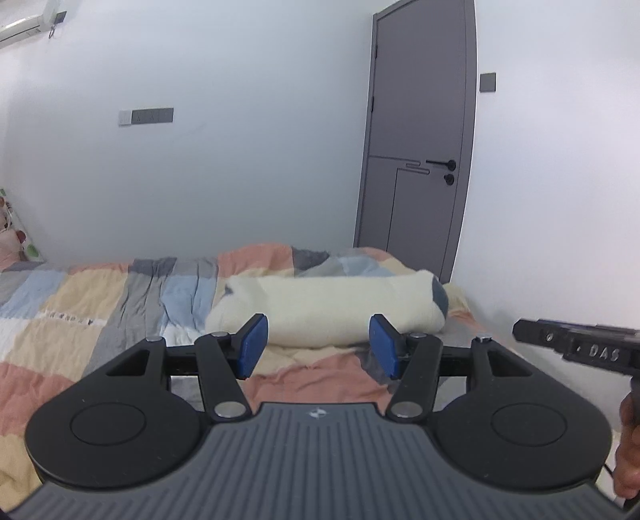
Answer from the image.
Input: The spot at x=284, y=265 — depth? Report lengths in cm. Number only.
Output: 89.5
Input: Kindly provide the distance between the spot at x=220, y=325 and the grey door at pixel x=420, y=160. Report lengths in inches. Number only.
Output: 53.7
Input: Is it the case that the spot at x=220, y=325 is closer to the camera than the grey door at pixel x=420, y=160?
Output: yes
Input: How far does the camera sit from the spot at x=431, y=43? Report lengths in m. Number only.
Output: 1.255
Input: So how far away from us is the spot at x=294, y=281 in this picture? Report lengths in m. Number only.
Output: 0.673
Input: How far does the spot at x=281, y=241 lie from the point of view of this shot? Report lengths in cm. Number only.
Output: 200.4
